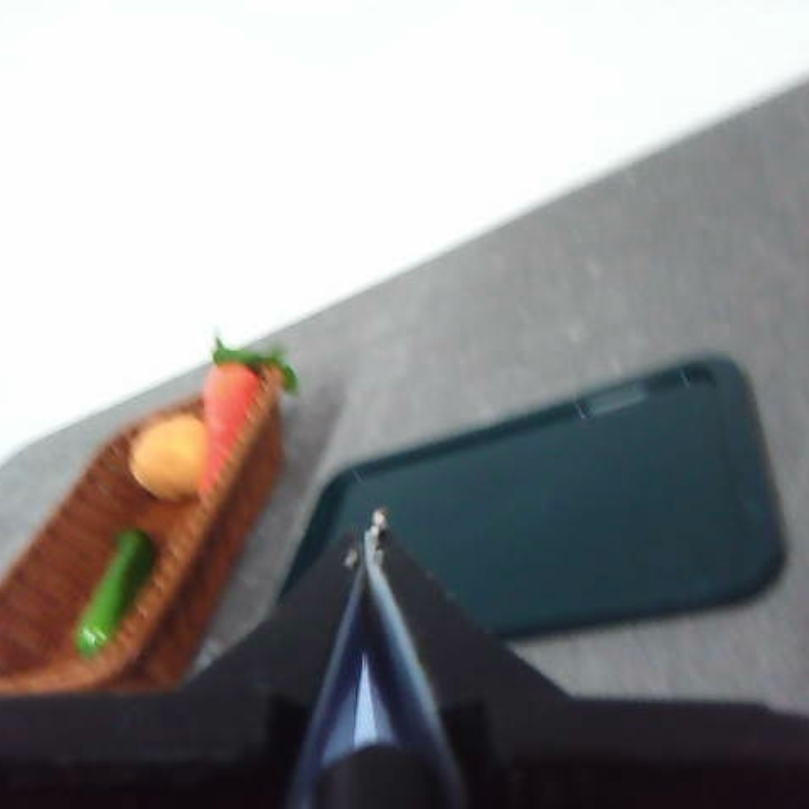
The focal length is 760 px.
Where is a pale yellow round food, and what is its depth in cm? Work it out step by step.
Position in the image: (171, 447)
Edge pixels: (167, 418), (167, 498)
Apparent span = 498 − 418 = 80 px
Physical span ≈ 6.2 cm
Depth = focal length × physical span ÷ apparent span = 760 × 6.2 ÷ 80 = 58.9 cm
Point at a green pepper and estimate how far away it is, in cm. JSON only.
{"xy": [128, 568], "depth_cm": 50.9}
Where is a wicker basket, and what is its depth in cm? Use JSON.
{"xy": [17, 648], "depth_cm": 51.9}
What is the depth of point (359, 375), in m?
0.662
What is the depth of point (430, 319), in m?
0.676
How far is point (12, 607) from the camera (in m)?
0.528
